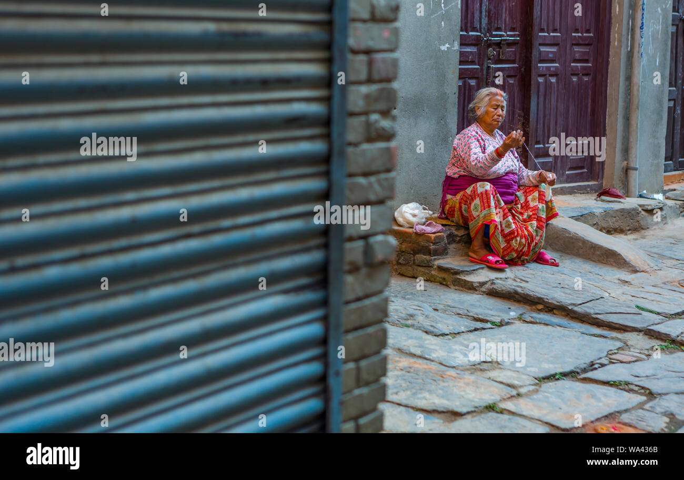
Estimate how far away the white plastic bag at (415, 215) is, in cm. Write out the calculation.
Opposite edges: (394, 214), (432, 214)
Real size: about 31.1 cm
Size in the image = 432 - 394 = 38 px
Focal length: about 770 px
Depth = focal length * real size / size in the image = 770 * 31.1 / 38 = 630.2 cm
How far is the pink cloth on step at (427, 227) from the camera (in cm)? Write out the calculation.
Opposite edges: (413, 228), (443, 227)
Real size: about 23.9 cm
Size in the image = sqrt((443 - 413)^2 + (228 - 227)^2) = 30 px
Depth = focal length * real size / size in the image = 770 * 23.9 / 30 = 613.4 cm
